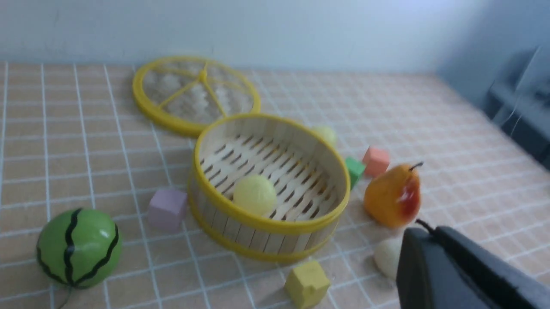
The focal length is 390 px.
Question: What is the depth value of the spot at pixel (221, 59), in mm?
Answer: 793

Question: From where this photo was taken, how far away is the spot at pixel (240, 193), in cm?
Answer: 47.9

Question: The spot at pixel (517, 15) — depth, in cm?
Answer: 108.6

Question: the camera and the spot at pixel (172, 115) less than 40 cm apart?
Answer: Nope

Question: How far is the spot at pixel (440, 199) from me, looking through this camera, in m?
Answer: 0.677

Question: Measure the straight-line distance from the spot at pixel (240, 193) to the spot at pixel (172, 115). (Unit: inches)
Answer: 8.5

